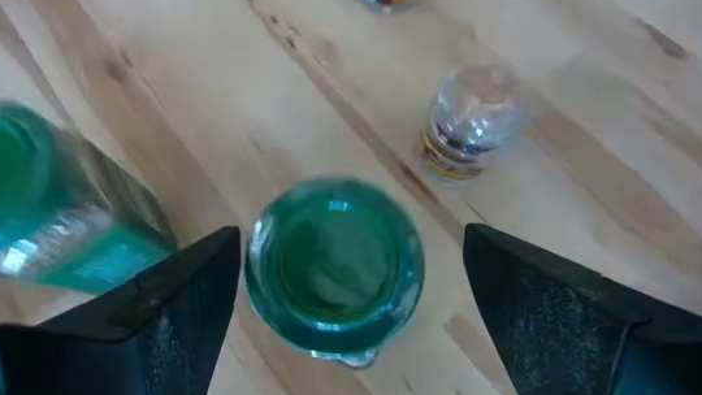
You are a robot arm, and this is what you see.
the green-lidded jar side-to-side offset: 5 millimetres to the left.
